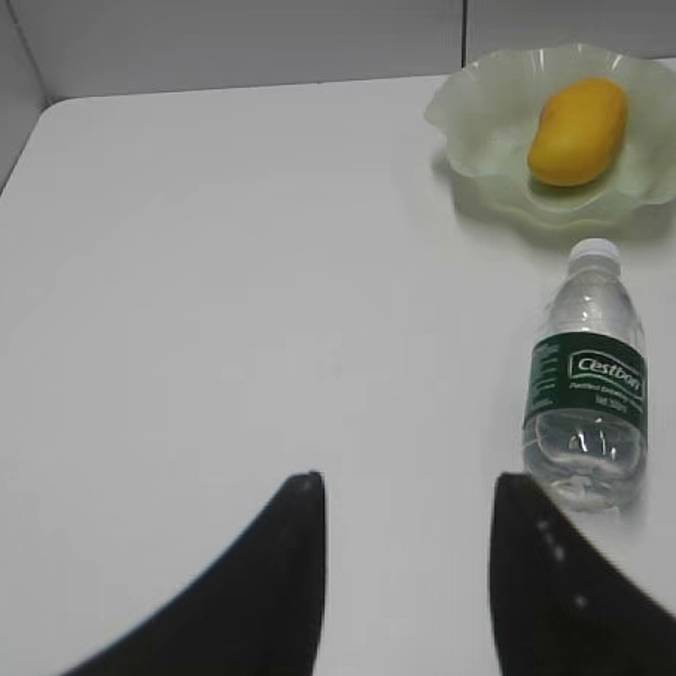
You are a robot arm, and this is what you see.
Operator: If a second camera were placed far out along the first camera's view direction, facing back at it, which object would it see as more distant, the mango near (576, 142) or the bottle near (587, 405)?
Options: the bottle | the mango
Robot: the bottle
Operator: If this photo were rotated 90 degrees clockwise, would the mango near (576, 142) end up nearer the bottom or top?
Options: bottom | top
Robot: bottom
